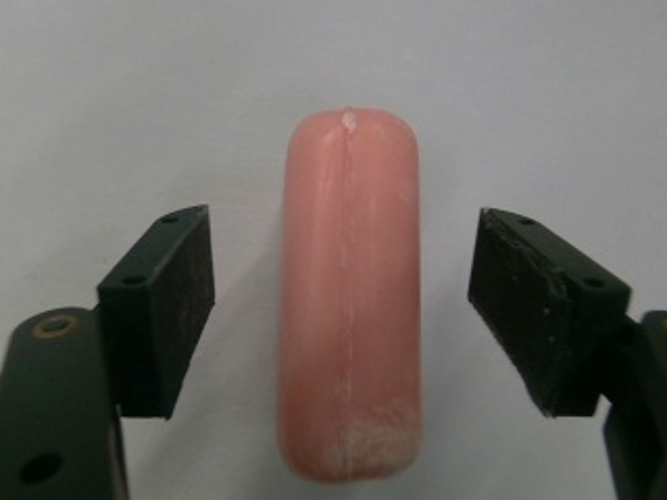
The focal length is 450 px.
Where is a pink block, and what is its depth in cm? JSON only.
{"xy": [349, 415], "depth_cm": 8.6}
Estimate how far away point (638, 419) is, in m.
0.07
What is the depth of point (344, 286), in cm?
9.1
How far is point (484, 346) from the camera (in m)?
0.14
